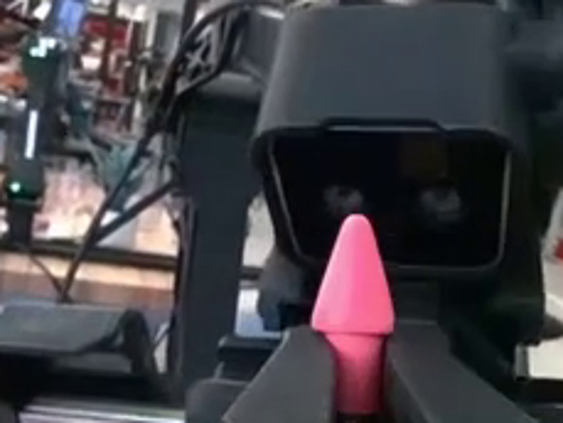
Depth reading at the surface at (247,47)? The camera is 45.4cm from the surface at (247,47).
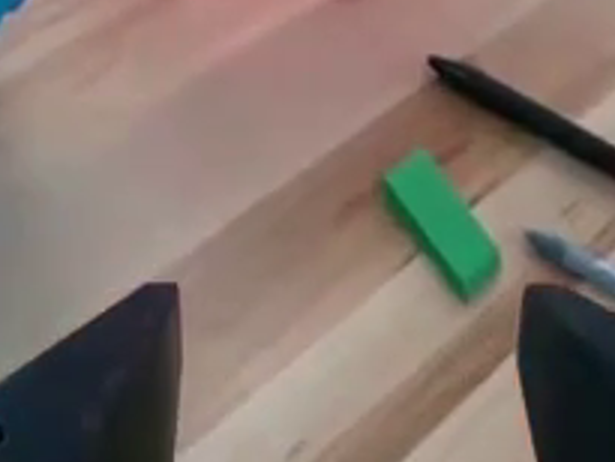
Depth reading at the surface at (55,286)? The camera is 26.9cm from the surface at (55,286).
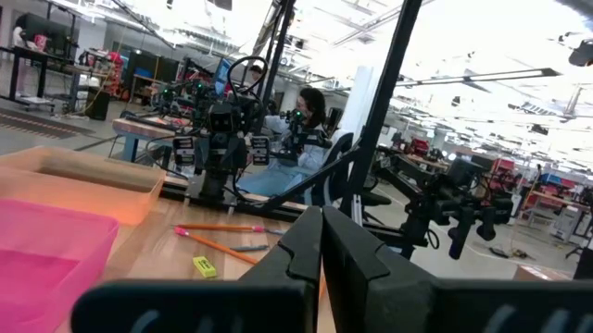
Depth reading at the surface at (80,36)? The camera is 447.9cm from the surface at (80,36).
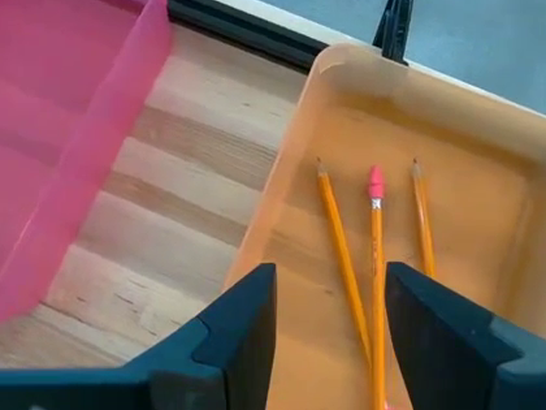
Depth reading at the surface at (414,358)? The camera is 8.6cm from the surface at (414,358).
